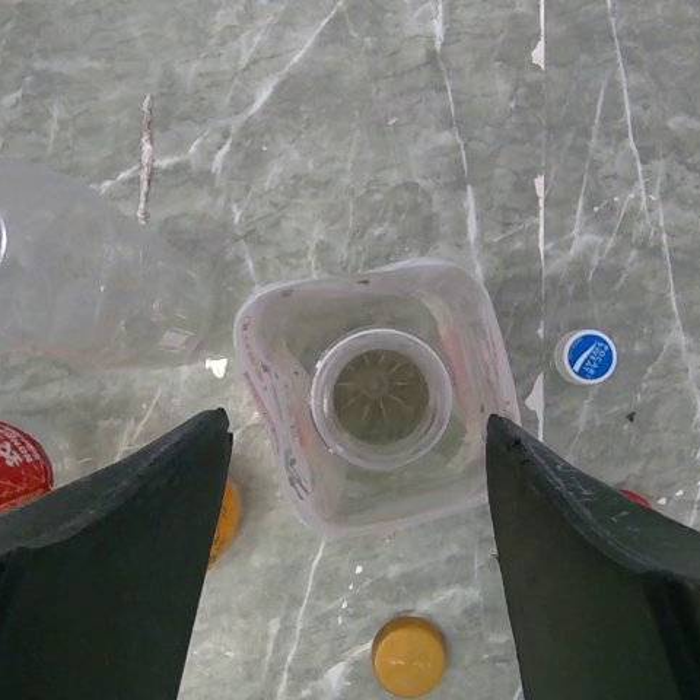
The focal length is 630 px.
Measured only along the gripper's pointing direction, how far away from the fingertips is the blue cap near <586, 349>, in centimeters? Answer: 13.6 centimeters
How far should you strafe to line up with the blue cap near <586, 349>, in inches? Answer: right 4.5 inches
